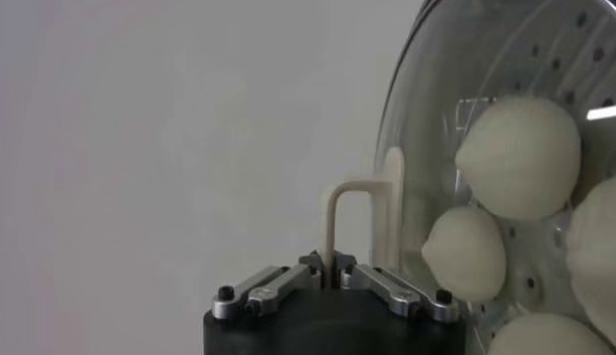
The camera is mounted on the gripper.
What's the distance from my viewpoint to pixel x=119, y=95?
Roughly 46.3 centimetres from the viewpoint.
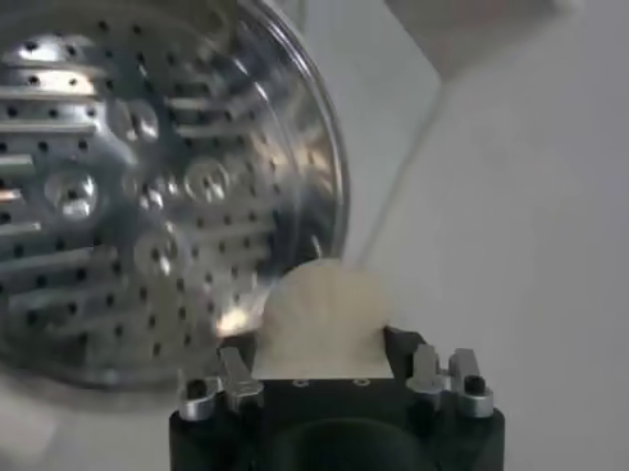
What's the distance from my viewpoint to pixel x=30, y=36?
Roughly 28.8 centimetres from the viewpoint.
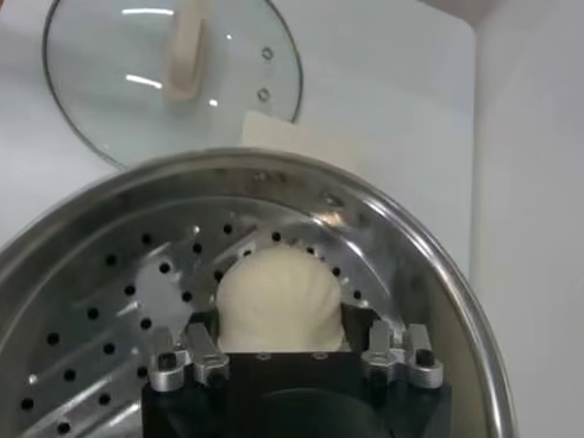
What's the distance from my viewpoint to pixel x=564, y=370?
Roughly 40.3 centimetres from the viewpoint.
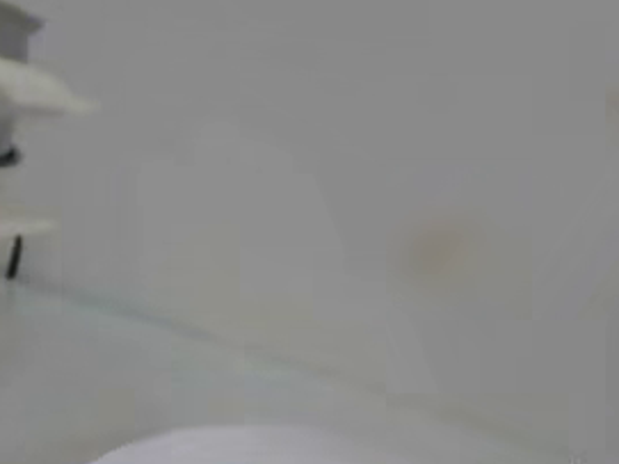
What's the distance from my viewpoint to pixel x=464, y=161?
Roughly 64.8 centimetres from the viewpoint.
